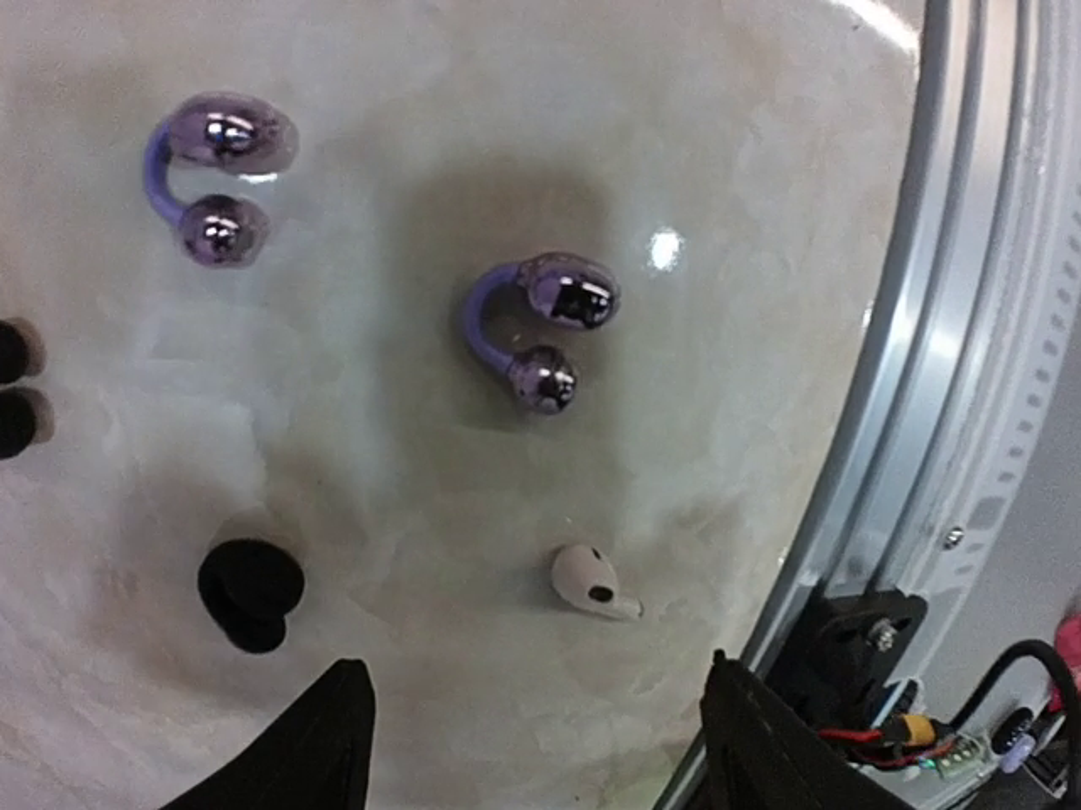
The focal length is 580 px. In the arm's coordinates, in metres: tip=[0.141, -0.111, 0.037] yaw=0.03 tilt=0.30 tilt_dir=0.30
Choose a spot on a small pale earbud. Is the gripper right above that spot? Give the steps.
Small pale earbud: pixel (583, 577)
Going straight down, the gripper lands at: (490, 573)
Offset right in the image ≈ 0.020 m
Offset up in the image ≈ 0.000 m
Image right, in the arm's axes = (cos(yaw), sin(yaw)) = (cos(0.03), sin(0.03)) = (1.000, 0.030)
Image up, in the arm's axes = (-sin(yaw), cos(yaw)) = (-0.030, 1.000)
Move = offset right × image right + offset up × image up = 0.020 × (1.000, 0.030) + 0.000 × (-0.030, 1.000) = (0.020, 0.001) m
Target = tip + move = (0.141, -0.111) + (0.020, 0.001) = (0.161, -0.110) m
Distance to move = √(0.020² + 0.001²) = 0.02002 m
Lined up (within 0.02 m)? 0.02002 ≥ 0.02, so no
